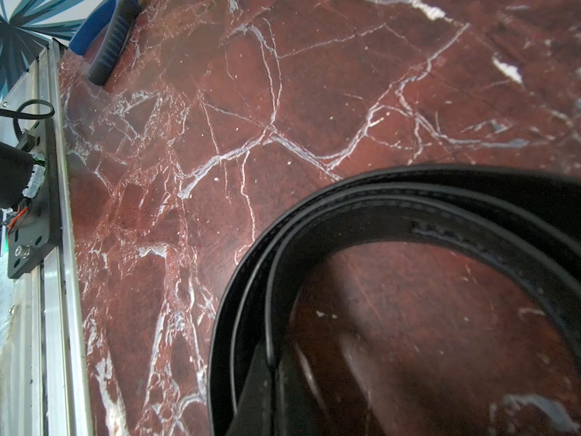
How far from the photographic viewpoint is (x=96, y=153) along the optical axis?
0.238 m

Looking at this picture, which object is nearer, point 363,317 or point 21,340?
point 363,317

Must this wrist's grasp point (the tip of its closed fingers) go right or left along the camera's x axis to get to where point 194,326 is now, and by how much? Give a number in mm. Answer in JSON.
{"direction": "left", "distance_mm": 50}

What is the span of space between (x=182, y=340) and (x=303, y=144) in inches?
5.14

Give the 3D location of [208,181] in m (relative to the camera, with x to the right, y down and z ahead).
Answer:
(-0.058, -0.024, 0.167)

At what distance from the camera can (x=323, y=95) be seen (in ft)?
0.488

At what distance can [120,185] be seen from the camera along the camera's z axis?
20.7cm

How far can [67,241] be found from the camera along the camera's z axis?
21.5 cm

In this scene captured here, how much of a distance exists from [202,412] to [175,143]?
0.565 feet

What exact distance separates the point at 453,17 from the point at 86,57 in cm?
42.3

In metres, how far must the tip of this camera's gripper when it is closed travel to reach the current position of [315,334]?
0.028

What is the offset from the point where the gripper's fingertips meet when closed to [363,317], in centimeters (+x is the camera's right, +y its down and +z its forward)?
(3.9, -0.9, 1.6)

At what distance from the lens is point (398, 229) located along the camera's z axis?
0.110 meters

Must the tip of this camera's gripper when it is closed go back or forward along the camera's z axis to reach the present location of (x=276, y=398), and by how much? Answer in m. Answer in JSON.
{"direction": "back", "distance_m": 0.026}

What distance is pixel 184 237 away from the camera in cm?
16.2

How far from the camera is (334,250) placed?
0.122m

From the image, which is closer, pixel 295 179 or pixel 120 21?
pixel 295 179

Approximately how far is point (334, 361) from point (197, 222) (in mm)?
111

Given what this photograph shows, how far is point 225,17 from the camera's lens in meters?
0.208

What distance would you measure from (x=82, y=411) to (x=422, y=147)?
0.846 ft

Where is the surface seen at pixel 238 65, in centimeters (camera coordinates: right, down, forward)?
(-4.1, -11.1, 18.6)

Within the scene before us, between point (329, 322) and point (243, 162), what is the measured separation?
0.103 meters

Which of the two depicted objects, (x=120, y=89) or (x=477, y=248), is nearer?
(x=477, y=248)

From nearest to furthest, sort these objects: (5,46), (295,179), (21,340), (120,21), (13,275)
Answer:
(295,179)
(21,340)
(13,275)
(120,21)
(5,46)

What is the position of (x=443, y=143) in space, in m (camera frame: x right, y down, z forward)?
(0.069, -0.032, 0.117)

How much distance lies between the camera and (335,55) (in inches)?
6.03

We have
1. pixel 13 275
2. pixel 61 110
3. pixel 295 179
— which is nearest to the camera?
pixel 295 179
